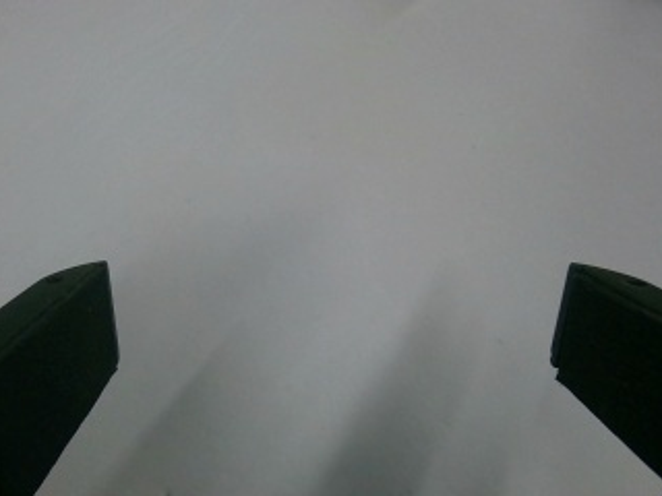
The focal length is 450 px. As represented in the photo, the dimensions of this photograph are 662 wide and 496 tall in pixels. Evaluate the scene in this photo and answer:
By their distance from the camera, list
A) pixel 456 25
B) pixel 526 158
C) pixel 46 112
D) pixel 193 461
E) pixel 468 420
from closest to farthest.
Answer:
pixel 193 461
pixel 468 420
pixel 46 112
pixel 526 158
pixel 456 25

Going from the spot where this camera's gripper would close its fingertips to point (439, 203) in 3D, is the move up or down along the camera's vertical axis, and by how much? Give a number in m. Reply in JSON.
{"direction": "up", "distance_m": 0.025}

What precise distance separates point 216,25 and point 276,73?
0.046 meters

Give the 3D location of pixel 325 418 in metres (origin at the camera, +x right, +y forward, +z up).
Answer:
(-0.002, 0.122, -0.046)

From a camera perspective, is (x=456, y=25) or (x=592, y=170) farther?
(x=456, y=25)

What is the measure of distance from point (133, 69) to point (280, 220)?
0.101 metres

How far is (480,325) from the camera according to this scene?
149 mm

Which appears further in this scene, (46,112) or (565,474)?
(46,112)

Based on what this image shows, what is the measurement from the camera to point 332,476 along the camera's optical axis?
0.114 meters

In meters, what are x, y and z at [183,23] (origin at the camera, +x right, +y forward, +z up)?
(-0.073, 0.214, 0.110)

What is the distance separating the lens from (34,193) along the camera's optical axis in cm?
14.3

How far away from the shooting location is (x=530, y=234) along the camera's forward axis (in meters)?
0.176

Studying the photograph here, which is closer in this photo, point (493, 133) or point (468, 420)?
point (468, 420)

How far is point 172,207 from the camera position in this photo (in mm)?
151

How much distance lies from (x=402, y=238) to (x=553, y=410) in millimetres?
70

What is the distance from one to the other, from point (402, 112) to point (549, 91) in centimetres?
8.8

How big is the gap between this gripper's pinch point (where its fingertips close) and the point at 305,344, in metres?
0.029

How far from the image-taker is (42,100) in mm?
167

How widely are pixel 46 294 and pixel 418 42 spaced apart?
229 mm

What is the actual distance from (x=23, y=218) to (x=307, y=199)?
0.312 ft

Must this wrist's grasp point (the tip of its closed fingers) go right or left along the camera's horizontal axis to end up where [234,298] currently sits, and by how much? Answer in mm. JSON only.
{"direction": "left", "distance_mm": 30}

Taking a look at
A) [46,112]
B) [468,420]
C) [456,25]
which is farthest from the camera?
[456,25]

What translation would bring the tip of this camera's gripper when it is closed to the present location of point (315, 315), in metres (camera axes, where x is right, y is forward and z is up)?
(-0.005, 0.025, -0.013)

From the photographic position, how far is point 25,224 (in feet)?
0.446

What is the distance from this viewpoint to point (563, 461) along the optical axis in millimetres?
128

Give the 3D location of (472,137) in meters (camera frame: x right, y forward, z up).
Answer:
(0.062, 0.204, 0.049)

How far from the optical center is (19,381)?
0.059m
